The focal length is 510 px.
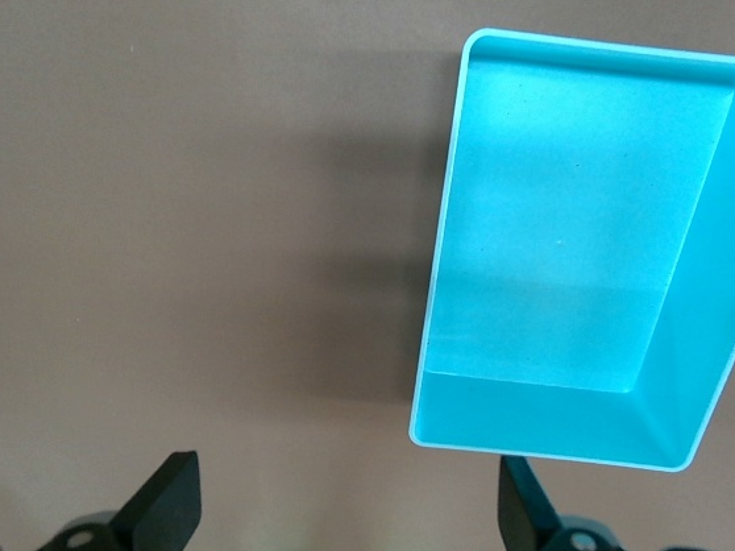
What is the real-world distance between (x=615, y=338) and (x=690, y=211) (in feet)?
0.445

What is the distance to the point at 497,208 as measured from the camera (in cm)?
45.2

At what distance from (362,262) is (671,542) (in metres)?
0.501

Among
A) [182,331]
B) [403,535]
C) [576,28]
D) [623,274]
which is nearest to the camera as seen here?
[576,28]

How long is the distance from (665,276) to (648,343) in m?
0.071

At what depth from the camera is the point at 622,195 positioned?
0.438m

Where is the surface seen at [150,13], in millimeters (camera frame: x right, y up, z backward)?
(-174, 210, -416)

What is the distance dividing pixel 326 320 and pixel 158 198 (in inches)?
7.54

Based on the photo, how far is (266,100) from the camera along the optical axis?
434 mm

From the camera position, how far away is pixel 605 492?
56.0cm

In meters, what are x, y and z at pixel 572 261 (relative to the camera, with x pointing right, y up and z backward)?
(0.190, 0.013, -0.464)

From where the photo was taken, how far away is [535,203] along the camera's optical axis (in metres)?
0.447

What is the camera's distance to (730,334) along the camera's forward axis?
380 millimetres

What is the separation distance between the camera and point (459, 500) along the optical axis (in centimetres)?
57.9

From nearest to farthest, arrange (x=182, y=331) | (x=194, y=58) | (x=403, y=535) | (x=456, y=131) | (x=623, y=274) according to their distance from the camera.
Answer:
(x=456, y=131), (x=194, y=58), (x=623, y=274), (x=182, y=331), (x=403, y=535)

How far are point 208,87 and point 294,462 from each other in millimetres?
397

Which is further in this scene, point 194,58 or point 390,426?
point 390,426

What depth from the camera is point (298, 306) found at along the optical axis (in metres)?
0.502

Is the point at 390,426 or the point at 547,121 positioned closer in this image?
the point at 547,121

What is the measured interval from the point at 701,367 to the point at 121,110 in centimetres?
53.7

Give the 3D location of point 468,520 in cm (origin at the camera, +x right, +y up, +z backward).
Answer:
(11.9, -28.8, -58.9)

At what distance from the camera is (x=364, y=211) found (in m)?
0.462

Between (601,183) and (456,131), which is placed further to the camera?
(601,183)
